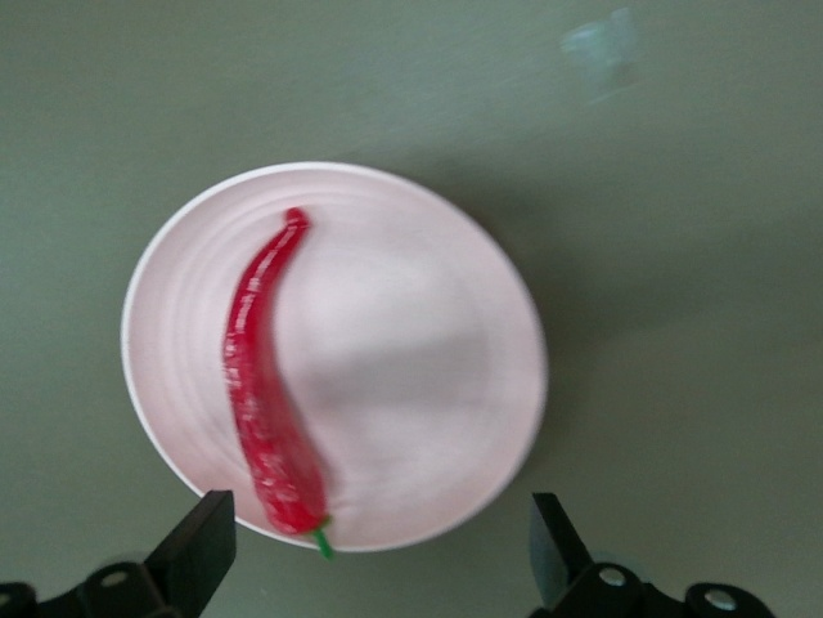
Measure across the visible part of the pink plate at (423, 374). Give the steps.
Actual span: about 19.5 cm
Opposite edges: (122, 329), (546, 383)
Apparent span = sqrt((546 - 122)^2 + (383 - 329)^2) = 427 px
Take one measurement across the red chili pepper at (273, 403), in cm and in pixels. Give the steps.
Actual span: about 13.9 cm
Opposite edges: (263, 247), (282, 532)
Apparent span = sqrt((282 - 263)^2 + (532 - 247)^2) = 286 px
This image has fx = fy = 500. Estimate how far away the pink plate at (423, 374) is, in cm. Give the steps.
Distance from the camera = focal length * actual span / apparent span = 500 * 19.5 / 427 = 22.8 cm
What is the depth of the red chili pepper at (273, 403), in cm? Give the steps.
Distance from the camera = focal length * actual span / apparent span = 500 * 13.9 / 286 = 24.3 cm
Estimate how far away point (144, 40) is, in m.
0.213
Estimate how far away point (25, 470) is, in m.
0.293
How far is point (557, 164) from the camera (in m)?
0.217
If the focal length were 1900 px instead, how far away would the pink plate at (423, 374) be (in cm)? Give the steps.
Distance from the camera = focal length * actual span / apparent span = 1900 * 19.5 / 427 = 86.8 cm
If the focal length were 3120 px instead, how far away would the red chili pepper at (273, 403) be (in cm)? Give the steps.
Distance from the camera = focal length * actual span / apparent span = 3120 * 13.9 / 286 = 151.6 cm
